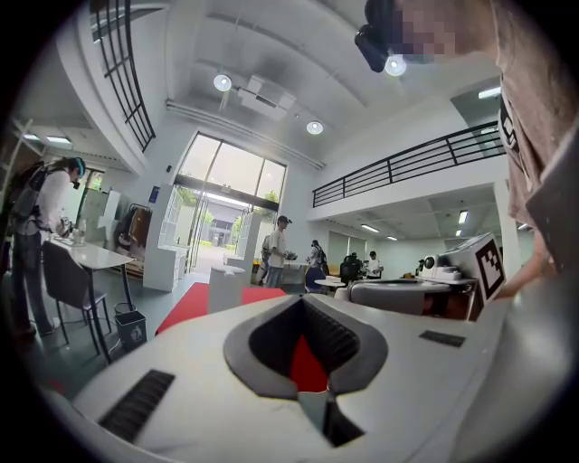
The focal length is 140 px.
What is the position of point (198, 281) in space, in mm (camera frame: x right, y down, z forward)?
(-2042, 1110, 2429)

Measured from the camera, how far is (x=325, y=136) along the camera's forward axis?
4235mm

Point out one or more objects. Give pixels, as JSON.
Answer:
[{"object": "kettle", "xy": [226, 290]}]

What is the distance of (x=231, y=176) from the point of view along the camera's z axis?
3.673 meters

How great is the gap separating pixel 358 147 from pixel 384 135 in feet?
2.851

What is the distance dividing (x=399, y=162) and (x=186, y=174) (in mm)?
5346

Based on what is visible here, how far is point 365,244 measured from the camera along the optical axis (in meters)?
6.888

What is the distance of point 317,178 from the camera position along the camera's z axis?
196.14 inches

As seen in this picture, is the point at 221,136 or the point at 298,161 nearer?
the point at 221,136

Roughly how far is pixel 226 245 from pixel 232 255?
85.4 centimetres

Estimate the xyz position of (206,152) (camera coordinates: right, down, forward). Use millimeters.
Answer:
(-2612, -2275, 3300)

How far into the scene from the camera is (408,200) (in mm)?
2215

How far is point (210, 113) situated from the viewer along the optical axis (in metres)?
2.668

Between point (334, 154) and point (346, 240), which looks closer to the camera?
point (334, 154)

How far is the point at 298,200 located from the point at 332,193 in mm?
1166

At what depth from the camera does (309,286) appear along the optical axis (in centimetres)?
232.1

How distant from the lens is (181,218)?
290.1cm

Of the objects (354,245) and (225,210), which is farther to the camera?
(354,245)
